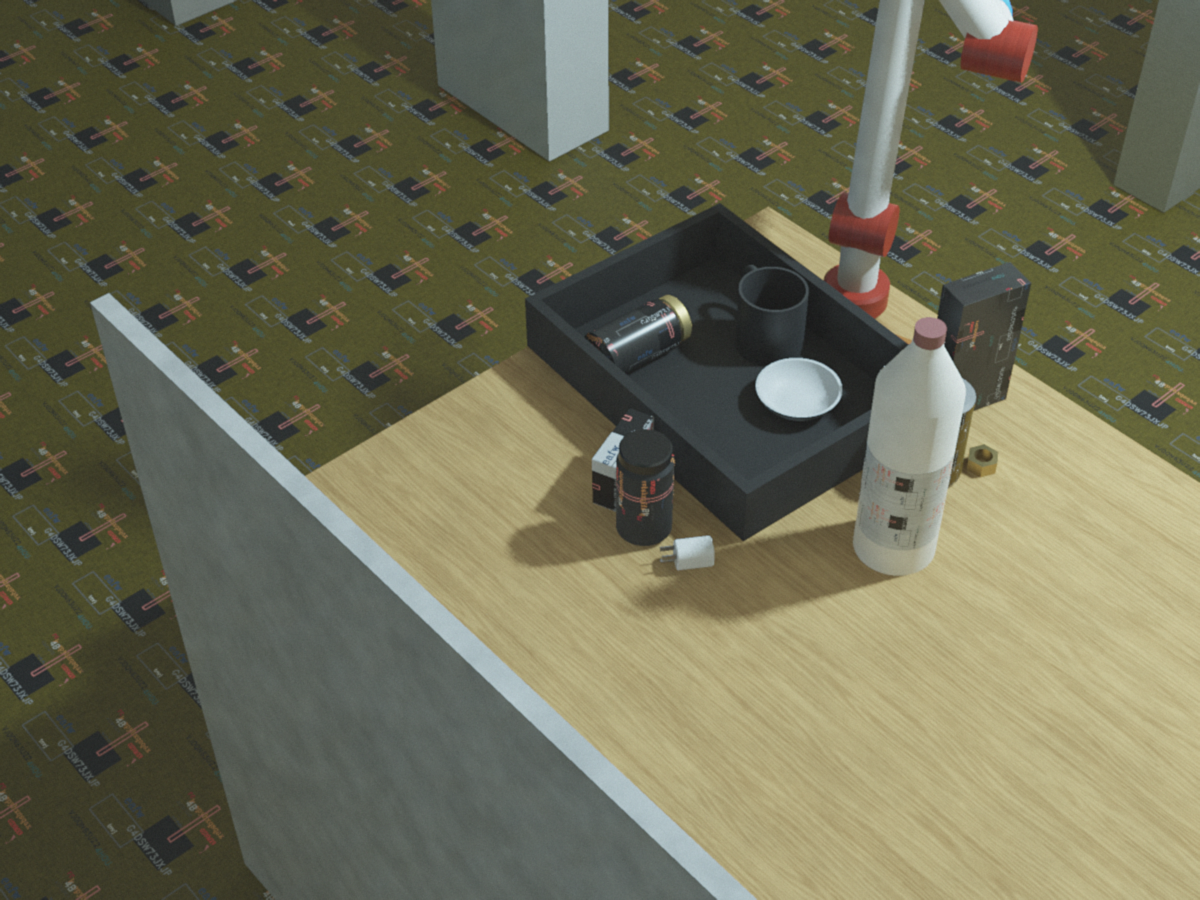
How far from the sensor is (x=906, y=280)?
125.65 inches

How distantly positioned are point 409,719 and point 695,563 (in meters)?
0.447

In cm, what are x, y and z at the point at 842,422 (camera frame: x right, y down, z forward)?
(27.9, -3.2, 203.9)

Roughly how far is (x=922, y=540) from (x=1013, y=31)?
56.1cm

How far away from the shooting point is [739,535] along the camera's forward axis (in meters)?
1.915

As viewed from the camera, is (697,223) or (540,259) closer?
(697,223)

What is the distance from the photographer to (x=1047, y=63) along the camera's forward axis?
3.681 metres

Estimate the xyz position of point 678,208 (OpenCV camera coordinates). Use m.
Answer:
(0.148, -0.456, 3.344)

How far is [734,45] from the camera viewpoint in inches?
147.08

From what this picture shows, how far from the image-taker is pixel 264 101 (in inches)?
141.76

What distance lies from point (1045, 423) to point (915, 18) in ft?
1.586

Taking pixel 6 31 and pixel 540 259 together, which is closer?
pixel 540 259

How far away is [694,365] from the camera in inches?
83.01

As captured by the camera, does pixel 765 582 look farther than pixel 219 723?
No

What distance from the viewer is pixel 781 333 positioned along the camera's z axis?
2069 mm

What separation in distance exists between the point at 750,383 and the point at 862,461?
0.183 meters

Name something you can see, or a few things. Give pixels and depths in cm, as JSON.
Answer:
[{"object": "bottle", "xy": [909, 454], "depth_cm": 175.1}, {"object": "mug", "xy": [770, 315], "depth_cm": 204.9}]

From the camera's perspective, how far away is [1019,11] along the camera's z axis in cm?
382.3
